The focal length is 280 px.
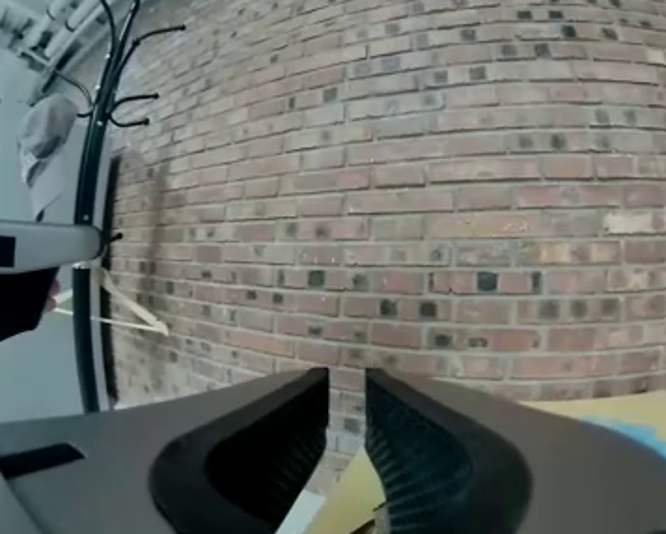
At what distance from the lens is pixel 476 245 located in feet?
1.752

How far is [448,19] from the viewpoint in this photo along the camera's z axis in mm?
513

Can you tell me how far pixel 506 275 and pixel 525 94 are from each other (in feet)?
1.312

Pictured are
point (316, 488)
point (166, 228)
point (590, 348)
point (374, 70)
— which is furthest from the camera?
point (166, 228)

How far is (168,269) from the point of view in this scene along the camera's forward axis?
871 mm

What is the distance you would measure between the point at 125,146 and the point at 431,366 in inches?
54.68

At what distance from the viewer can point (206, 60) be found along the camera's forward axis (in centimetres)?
81.5

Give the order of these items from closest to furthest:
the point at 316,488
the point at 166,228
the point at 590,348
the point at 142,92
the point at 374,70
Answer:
1. the point at 590,348
2. the point at 374,70
3. the point at 316,488
4. the point at 166,228
5. the point at 142,92

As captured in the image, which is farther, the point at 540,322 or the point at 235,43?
the point at 235,43

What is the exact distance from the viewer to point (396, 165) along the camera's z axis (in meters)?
0.587

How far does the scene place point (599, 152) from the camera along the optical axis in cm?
41.9

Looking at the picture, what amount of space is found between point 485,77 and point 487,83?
0.051ft

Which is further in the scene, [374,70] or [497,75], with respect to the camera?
[374,70]

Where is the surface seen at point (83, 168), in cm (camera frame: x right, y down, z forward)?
(-64.7, -23.0, 56.0)

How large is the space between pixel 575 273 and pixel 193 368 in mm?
1048

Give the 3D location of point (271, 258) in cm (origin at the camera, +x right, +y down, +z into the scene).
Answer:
(-15.8, -2.0, 71.5)

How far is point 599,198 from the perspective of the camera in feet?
1.409

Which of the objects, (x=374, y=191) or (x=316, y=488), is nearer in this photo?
(x=374, y=191)

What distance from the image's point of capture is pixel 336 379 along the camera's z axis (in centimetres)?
66.0

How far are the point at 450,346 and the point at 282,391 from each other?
55.2 cm

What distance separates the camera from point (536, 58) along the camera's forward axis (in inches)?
17.62

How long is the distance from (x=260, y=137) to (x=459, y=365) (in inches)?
29.76

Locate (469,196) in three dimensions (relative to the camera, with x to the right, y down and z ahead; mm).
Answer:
(283, -140, 534)
